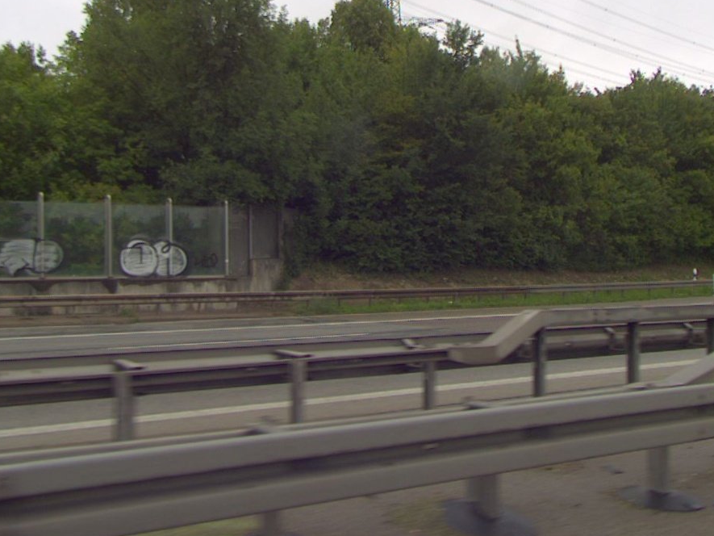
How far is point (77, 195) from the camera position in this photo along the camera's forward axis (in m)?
26.5

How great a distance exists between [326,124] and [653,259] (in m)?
24.1

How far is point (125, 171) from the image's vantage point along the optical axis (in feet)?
90.8

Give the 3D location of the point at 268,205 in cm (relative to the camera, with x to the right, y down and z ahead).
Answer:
(-357, -239, 3157)

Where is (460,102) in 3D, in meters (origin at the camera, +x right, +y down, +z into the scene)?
(4.32, -6.70, 33.69)

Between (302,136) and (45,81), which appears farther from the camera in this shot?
(302,136)

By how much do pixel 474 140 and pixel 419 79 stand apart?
356 cm

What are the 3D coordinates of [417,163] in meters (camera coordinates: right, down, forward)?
(2.56, -4.34, 34.31)

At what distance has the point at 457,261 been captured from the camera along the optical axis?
3702cm

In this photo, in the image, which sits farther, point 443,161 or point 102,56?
point 443,161

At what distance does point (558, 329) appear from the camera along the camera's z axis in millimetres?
8254

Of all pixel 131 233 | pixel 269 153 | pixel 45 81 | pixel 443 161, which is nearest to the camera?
pixel 131 233

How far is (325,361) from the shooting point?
678cm

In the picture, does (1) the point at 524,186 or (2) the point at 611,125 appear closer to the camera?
(1) the point at 524,186

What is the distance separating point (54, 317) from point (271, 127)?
1057cm

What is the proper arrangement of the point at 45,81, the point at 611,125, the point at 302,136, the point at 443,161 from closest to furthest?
the point at 45,81, the point at 302,136, the point at 443,161, the point at 611,125

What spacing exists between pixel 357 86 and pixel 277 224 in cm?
718

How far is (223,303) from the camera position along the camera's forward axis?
25.7 m

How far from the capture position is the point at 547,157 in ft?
136

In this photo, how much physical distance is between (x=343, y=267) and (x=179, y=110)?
31.3 feet

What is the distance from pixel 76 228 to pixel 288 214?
29.9ft

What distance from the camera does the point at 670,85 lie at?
170 feet

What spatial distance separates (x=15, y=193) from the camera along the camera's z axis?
25.9m
